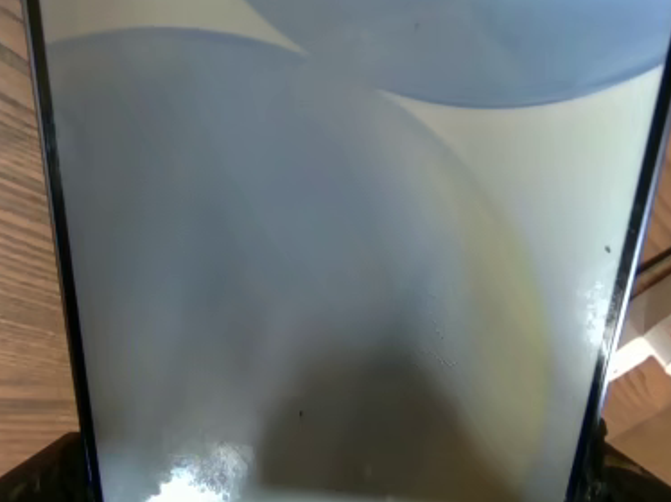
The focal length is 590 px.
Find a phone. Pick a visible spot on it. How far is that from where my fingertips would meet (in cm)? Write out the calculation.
Where the fingertips would meet: pixel (339, 467), depth ≈ 9.5 cm
Phone: pixel (356, 113), depth ≈ 6.6 cm
Ahead = object depth − fingertip depth = 6.6 − 9.5 = -2.9 cm
Right of the fingertips ≈ 0.2 cm
Down from the fingertips ≈ -5.0 cm
Distance = √(ahead² + right² + down²) = √((-2.9)² + 0.2² + (-5.0)²) = 5.8 cm
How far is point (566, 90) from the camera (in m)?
0.06
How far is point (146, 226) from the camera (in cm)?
7.1
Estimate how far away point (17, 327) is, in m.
0.20
